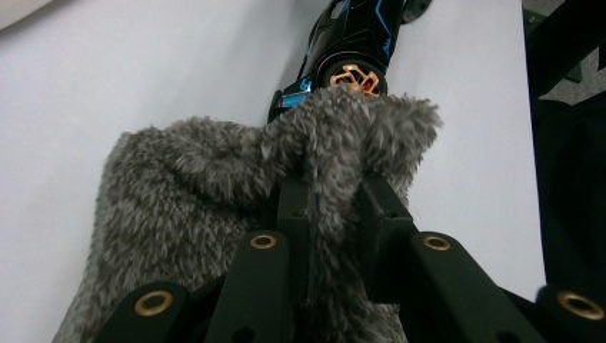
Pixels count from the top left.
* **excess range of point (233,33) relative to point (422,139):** 9.1 cm
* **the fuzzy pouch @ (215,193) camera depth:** 11.0 cm
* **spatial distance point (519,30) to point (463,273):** 24.1 cm
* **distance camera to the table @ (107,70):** 16.6 cm
